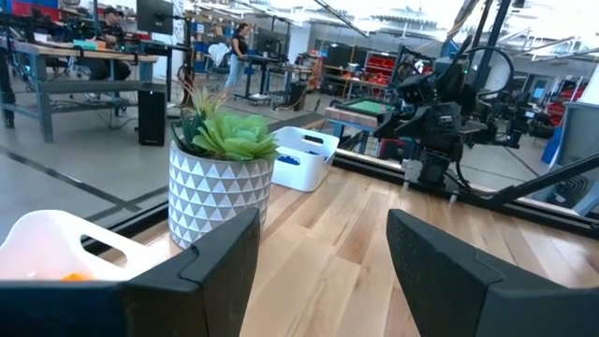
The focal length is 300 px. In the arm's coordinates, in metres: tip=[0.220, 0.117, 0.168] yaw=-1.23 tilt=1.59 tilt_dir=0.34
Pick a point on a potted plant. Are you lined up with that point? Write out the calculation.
Potted plant: at (223, 153)
Where the gripper would land if lowered vertically: below the picture
Offset right in the picture ≈ -0.091 m
Offset up in the picture ≈ 0.230 m
Picture right, in the arm's axes = (cos(yaw), sin(yaw)) = (cos(-1.23), sin(-1.23)) = (0.334, -0.942)
Picture up, in the arm's axes = (-sin(yaw), cos(yaw)) = (0.942, 0.334)
Move = offset right × picture right + offset up × picture up = -0.091 × (0.334, -0.942) + 0.230 × (0.942, 0.334) = (0.186, 0.163) m
Target = tip + move = (0.220, 0.117) + (0.186, 0.163) = (0.406, 0.280) m
Length of the move = √(0.186² + 0.163²) = 0.247 m
Lined up (within 0.02 m)? 0.247 ≥ 0.02, so no
